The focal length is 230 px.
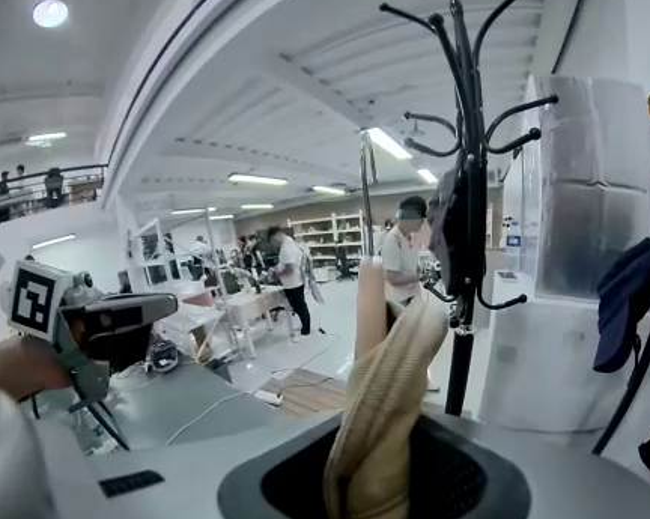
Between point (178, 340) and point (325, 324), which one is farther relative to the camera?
point (325, 324)

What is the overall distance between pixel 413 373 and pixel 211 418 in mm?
2025

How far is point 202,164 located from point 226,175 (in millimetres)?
758

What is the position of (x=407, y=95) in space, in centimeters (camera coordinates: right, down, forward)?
(77.1, -178.9, 211.2)

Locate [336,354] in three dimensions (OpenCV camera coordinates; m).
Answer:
(0.107, 1.148, 2.625)

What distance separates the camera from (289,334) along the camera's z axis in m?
3.41

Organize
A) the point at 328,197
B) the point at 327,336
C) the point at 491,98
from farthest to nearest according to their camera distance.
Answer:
1. the point at 328,197
2. the point at 327,336
3. the point at 491,98

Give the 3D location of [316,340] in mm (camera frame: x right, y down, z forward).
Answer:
(-143, 1128, 3089)

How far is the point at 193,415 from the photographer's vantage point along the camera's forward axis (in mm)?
1490

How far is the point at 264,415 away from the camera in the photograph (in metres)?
1.47

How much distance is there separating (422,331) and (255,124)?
3.31 metres

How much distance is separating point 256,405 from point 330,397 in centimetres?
61.5

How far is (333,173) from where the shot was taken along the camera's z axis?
475.1 cm

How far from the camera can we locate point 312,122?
111.48 inches

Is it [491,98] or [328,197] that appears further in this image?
[328,197]

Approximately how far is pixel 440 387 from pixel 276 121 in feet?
11.39

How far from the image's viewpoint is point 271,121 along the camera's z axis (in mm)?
2710

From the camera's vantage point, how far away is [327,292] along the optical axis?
5.33 m

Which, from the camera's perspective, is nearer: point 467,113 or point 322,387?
point 467,113

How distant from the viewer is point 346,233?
501.6cm

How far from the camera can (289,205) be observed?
17.731 feet

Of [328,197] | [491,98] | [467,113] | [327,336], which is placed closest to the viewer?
[467,113]

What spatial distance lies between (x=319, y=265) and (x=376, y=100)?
3754mm
